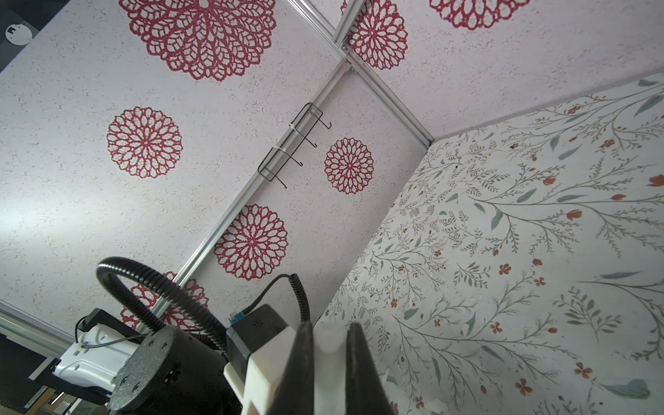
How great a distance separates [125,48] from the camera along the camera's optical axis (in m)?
0.577

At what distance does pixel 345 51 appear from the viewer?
28.04 inches

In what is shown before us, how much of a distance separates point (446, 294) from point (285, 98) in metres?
0.626

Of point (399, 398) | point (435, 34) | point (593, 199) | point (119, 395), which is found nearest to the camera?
point (119, 395)

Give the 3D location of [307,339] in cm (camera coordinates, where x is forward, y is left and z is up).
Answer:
(8.2, 0.9, -4.3)

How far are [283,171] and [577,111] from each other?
640 millimetres

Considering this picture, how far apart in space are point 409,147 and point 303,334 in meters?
0.830

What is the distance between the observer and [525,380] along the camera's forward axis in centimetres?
25.3

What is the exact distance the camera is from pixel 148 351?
0.633 ft

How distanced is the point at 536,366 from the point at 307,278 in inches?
22.68

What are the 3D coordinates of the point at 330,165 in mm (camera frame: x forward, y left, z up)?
(747, 7, 126)

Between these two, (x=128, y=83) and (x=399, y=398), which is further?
(x=128, y=83)

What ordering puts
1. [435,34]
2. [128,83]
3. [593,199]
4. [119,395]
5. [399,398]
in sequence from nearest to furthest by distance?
[119,395] → [593,199] → [399,398] → [435,34] → [128,83]

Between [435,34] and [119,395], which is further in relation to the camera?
[435,34]

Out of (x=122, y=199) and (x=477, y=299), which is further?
(x=122, y=199)

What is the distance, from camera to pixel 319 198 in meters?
0.743

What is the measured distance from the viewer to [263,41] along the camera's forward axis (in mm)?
669

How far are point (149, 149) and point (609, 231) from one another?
0.874 m

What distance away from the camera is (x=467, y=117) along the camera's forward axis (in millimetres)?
644

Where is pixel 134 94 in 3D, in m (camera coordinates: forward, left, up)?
(0.589, 0.501, 0.269)

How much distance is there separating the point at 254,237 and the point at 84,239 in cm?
40.0

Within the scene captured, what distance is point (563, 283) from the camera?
0.274 meters

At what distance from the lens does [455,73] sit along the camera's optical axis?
1.859 ft
